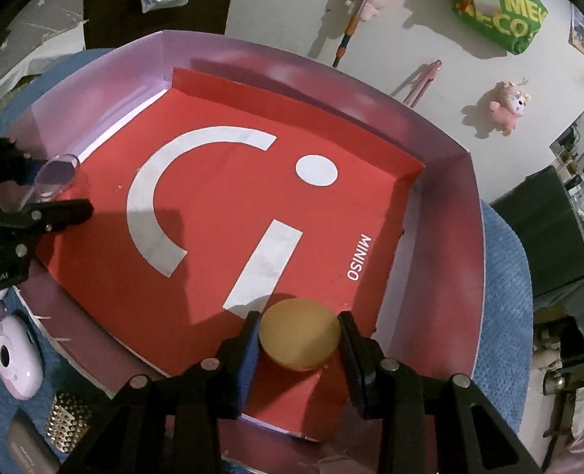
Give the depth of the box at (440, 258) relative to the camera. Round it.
13 centimeters.
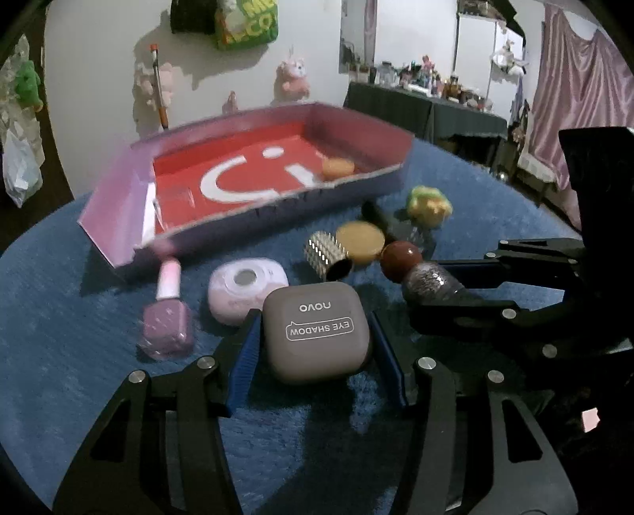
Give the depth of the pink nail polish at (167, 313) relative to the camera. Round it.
12 centimeters.
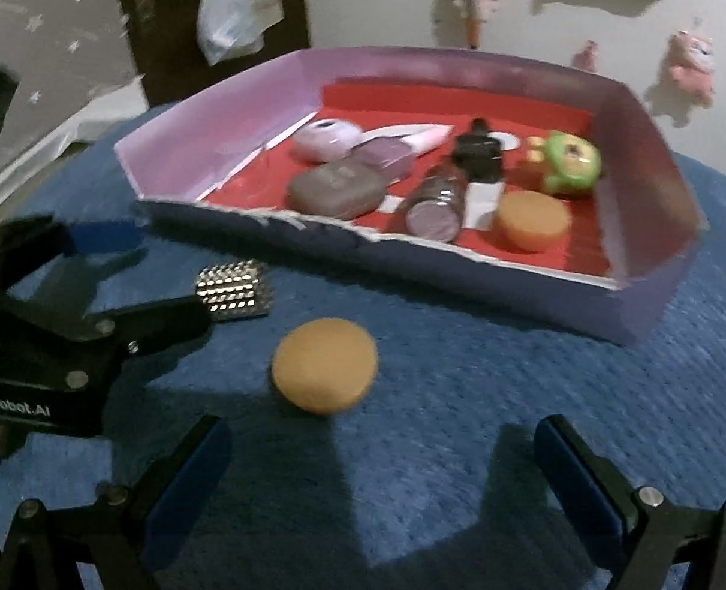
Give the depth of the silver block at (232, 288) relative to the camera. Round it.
15 centimeters.
